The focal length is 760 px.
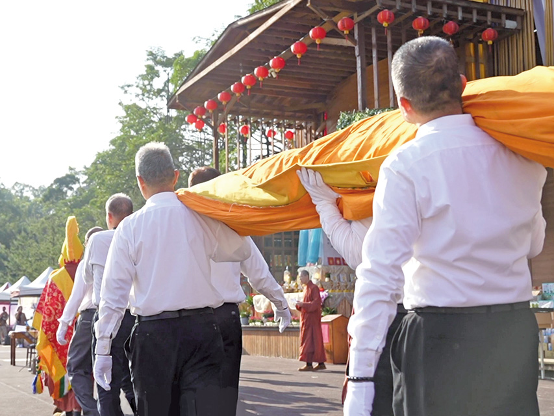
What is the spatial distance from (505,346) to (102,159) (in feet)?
124

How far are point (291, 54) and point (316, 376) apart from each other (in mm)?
6063

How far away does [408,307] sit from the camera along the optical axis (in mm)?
2297

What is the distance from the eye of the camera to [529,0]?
12645 mm

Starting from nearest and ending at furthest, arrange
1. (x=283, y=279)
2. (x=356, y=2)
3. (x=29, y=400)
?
1. (x=29, y=400)
2. (x=356, y=2)
3. (x=283, y=279)

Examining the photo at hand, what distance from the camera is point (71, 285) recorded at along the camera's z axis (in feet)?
26.5

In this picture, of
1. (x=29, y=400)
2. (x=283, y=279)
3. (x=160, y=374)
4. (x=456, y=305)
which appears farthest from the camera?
(x=283, y=279)

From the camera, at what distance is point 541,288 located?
12363 millimetres

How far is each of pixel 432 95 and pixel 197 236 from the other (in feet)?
6.75

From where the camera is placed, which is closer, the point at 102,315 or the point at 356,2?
the point at 102,315

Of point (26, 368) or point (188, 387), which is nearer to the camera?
point (188, 387)

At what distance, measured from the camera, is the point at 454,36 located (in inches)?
515

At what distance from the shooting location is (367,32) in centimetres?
1409

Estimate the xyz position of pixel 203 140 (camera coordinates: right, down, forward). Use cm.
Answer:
(-359, -329, 3736)

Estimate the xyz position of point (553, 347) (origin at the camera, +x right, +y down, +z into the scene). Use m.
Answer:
(3.92, 1.98, 10.82)

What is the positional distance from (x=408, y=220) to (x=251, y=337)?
15.4m

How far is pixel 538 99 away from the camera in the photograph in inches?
93.6

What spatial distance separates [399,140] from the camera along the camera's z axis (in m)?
3.00

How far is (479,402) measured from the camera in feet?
7.08

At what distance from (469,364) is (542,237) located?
543 millimetres

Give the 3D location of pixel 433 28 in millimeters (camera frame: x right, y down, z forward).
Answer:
(2730, -3121, 13284)

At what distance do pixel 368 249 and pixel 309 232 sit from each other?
1586 cm

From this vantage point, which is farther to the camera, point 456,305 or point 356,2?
point 356,2
